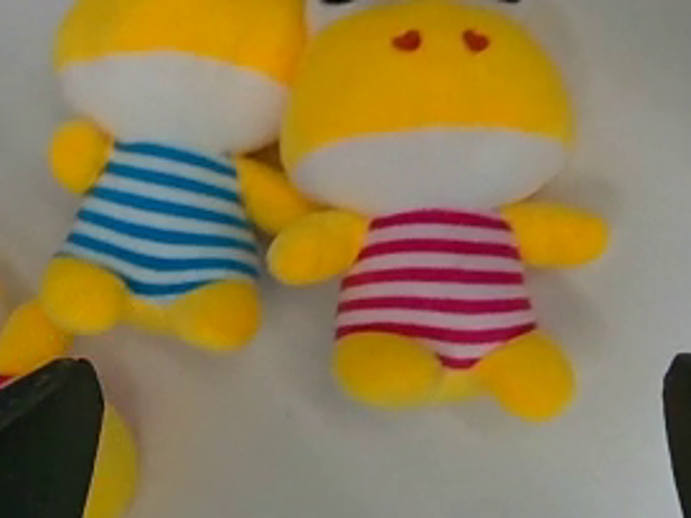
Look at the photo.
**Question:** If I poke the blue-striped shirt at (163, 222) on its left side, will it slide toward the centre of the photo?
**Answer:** yes

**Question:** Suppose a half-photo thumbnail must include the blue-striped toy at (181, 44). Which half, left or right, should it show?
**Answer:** left

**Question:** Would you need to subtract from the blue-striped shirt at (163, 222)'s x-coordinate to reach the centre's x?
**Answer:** no

